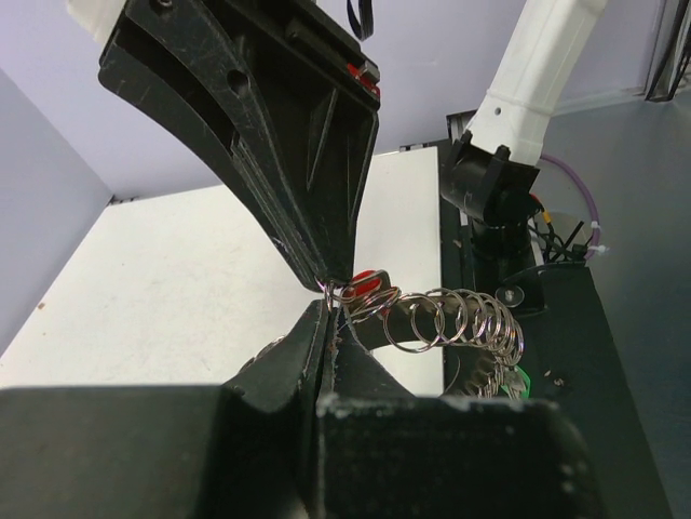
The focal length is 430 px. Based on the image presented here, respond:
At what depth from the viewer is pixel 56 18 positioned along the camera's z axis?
2.220 ft

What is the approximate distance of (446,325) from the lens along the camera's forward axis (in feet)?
0.52

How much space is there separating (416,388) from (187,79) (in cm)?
37.3

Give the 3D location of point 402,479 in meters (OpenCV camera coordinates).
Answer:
(0.004, 0.015, 0.030)

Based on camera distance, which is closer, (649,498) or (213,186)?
(649,498)

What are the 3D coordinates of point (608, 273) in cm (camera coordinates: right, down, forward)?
(29.0, 0.9, 46.1)

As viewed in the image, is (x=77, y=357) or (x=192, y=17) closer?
(x=192, y=17)

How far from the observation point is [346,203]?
173 mm

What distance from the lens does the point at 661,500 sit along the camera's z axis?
1.063 feet

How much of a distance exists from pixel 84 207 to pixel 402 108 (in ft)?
2.22

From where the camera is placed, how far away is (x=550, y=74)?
14.86 inches

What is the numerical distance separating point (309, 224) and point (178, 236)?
2.168ft

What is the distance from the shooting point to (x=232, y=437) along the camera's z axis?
0.131 ft

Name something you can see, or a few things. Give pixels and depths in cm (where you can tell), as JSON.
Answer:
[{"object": "keyring", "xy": [459, 319]}, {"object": "red key", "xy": [368, 283], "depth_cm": 16.0}]

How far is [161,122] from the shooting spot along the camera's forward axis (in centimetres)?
17.0

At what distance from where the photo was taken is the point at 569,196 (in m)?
0.55

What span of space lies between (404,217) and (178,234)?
1.347ft

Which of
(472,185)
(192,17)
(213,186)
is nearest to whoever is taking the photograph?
(192,17)
